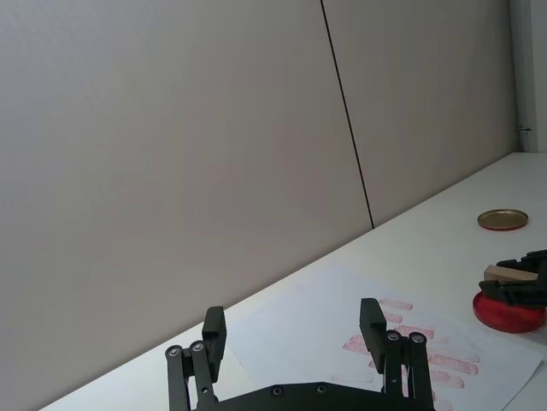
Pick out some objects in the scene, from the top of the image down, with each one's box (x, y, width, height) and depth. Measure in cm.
1. gold jar lid: [478, 209, 50, 22], 52.0 cm
2. white paper sheet: [228, 267, 315, 144], 39.1 cm
3. red ink pad: [473, 292, 74, 41], 33.6 cm

